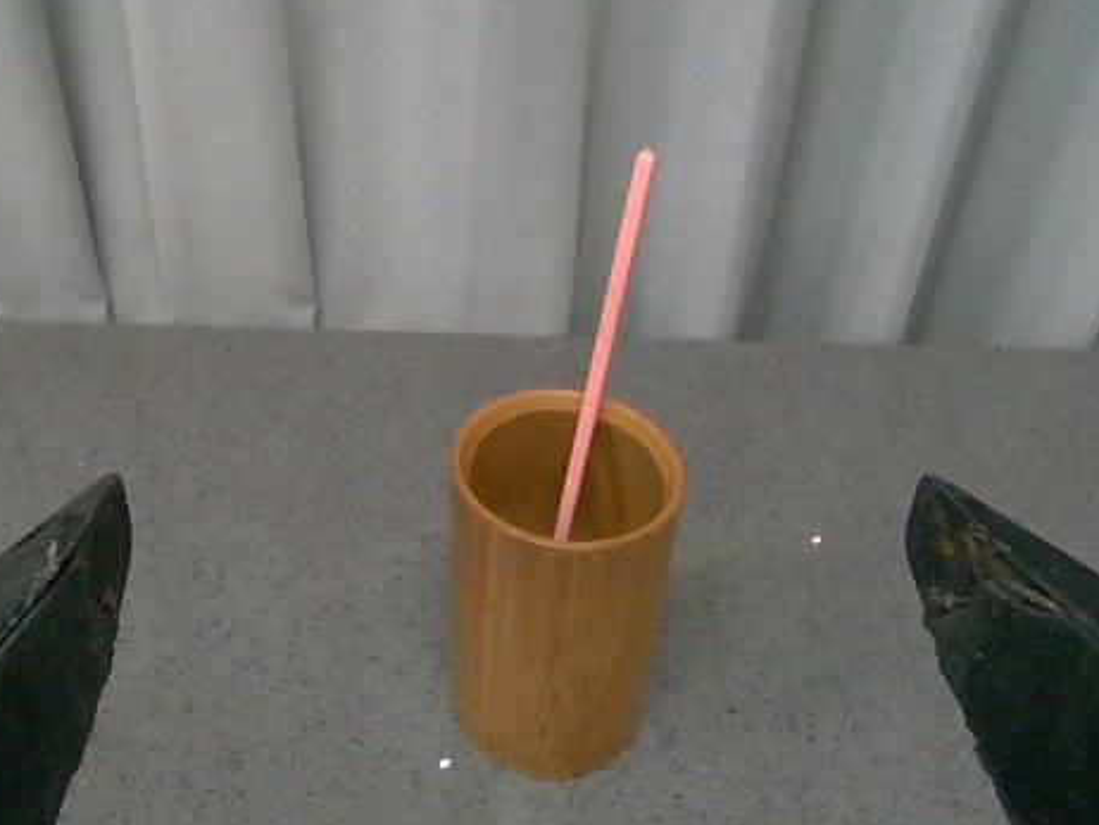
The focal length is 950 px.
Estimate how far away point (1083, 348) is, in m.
0.628
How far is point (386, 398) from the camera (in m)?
0.570
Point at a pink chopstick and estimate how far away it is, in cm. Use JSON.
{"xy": [641, 186], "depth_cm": 34.8}
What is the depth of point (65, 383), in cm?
58.1
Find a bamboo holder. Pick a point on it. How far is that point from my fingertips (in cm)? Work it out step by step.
Where the fingertips would meet: at (496, 500), depth ≈ 10.0 cm
Bamboo holder: at (555, 619), depth ≈ 31.7 cm
Forward = object depth - fingertip depth = 31.7 - 10.0 = 21.7 cm
Right of the fingertips ≈ 3.7 cm
Down from the fingertips ≈ 8.9 cm
Total distance = sqrt(forward^2 + right^2 + down^2) = sqrt(21.7^2 + 3.7^2 + 8.9^2) = 23.7 cm
